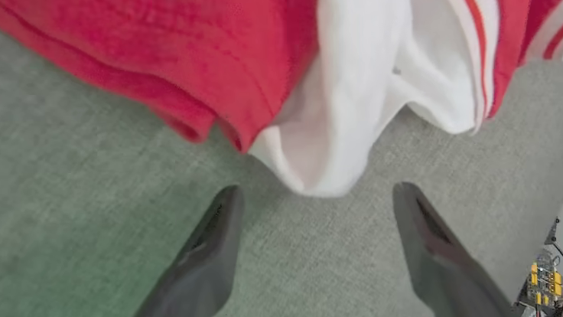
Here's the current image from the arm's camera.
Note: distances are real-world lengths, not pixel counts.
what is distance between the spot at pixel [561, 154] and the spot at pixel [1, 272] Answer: 303 millimeters.
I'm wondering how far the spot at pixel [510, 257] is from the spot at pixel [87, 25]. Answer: 251 millimeters.
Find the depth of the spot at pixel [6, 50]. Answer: 100 millimeters.
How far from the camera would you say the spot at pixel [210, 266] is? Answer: 81 millimeters.
